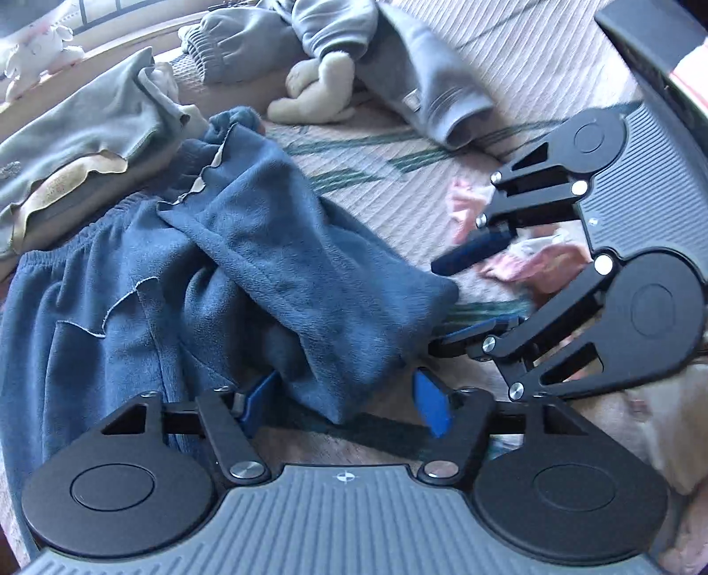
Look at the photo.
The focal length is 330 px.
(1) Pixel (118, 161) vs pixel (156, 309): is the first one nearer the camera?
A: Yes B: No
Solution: B
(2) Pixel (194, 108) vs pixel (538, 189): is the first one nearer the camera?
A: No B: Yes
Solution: A
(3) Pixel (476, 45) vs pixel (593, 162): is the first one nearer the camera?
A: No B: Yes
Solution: A
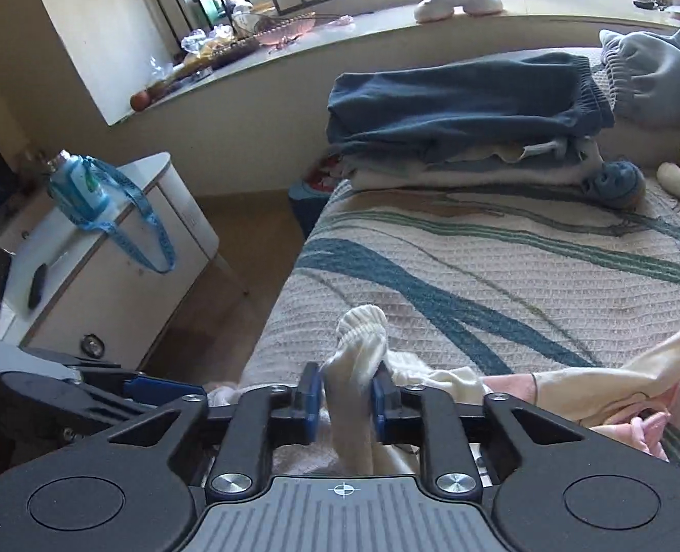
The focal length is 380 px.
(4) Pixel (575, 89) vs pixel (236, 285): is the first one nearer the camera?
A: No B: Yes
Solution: B
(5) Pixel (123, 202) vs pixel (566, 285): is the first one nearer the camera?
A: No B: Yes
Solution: A
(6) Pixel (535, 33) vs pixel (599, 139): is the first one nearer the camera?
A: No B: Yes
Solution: A
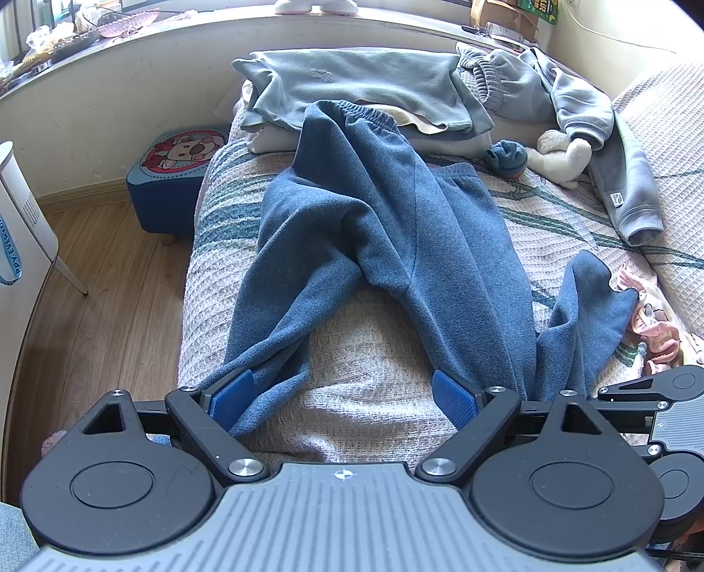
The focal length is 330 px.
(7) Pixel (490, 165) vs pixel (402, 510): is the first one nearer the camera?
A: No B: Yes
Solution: A
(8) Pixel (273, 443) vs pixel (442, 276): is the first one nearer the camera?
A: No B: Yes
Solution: B
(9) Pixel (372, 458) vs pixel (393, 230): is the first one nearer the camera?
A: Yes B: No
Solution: A
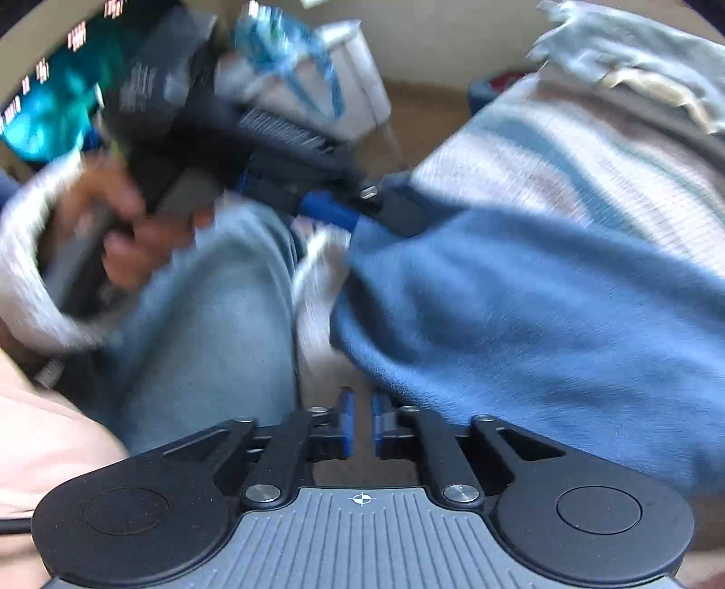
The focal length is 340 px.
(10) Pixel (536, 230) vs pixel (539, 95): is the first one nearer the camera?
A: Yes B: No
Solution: A
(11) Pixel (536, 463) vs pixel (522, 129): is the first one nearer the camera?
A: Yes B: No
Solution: A
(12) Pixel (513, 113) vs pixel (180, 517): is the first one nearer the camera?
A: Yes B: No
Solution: B
